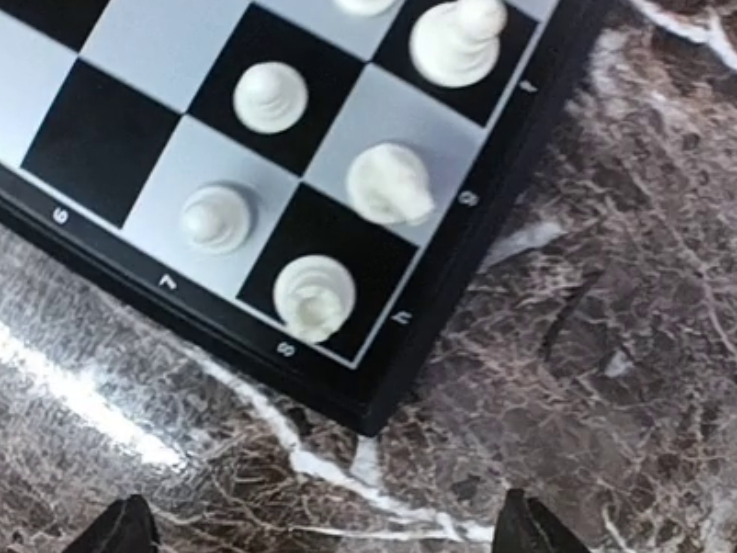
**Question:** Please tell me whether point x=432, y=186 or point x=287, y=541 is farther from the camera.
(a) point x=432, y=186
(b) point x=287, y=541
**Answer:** (b)

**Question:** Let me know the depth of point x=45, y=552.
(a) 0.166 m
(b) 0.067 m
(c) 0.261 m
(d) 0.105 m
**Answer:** (a)

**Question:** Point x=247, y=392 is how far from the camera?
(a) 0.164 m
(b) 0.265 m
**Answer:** (a)

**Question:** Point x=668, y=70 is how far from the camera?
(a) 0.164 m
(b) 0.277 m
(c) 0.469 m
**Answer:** (a)

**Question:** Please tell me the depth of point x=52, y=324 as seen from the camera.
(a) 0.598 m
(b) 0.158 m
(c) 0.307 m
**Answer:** (b)

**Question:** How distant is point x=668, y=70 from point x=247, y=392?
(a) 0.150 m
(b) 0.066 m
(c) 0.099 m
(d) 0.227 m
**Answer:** (a)

